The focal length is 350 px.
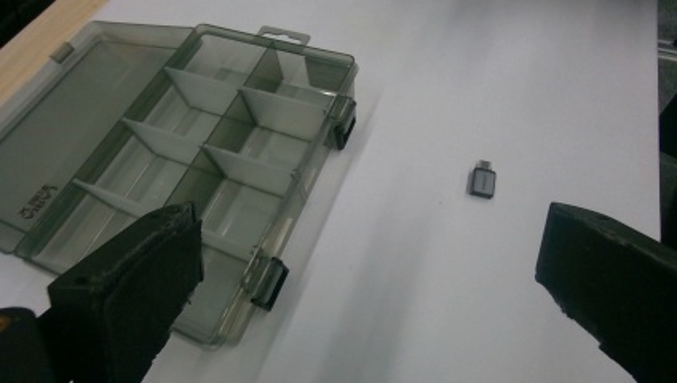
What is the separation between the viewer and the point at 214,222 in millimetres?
232

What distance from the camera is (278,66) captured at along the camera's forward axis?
26.8 centimetres

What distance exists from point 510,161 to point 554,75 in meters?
0.094

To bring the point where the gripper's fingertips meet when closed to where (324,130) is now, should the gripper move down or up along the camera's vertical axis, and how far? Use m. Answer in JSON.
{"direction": "up", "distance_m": 0.046}

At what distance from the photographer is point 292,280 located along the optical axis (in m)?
0.215

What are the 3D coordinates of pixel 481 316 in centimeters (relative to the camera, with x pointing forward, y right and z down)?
(19.9, 8.2, 7.2)

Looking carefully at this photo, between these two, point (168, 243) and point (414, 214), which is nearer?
point (168, 243)

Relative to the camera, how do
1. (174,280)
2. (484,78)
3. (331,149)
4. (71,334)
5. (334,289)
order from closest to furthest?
(71,334) < (174,280) < (334,289) < (331,149) < (484,78)

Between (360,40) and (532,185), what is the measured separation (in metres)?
0.185

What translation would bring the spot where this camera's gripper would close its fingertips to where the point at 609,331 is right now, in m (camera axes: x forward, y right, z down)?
(-0.041, 0.048, 0.022)

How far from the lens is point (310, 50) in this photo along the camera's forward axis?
0.810ft

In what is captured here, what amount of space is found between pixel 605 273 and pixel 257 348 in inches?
7.02

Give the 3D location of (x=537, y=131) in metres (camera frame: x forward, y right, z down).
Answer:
(0.252, 0.145, -0.044)

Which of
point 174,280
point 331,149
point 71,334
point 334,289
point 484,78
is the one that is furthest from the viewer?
point 484,78

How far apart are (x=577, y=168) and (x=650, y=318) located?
0.206 m

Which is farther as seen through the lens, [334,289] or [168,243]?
[334,289]

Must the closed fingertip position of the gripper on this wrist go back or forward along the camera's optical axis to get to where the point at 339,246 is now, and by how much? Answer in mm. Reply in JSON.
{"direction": "forward", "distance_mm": 109}

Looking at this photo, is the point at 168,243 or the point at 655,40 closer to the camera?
the point at 168,243

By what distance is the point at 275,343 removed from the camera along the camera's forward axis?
19.9 cm

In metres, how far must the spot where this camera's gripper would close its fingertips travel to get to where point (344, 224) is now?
0.117

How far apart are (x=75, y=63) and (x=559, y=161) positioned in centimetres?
40.8

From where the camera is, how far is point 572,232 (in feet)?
0.263

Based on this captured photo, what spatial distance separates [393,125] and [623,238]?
0.660 ft

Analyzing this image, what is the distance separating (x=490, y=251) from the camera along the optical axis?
0.707 feet

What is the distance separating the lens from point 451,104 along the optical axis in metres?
0.267

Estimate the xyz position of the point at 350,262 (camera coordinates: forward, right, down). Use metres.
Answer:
(0.218, 0.007, 0.044)

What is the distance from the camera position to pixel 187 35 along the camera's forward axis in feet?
0.918
